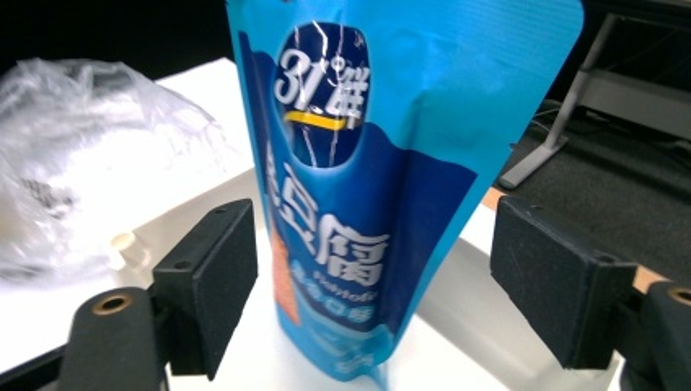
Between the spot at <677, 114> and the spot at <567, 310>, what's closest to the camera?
spot at <567, 310>
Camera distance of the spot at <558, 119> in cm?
150.9
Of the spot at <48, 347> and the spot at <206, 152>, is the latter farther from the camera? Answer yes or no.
Yes.
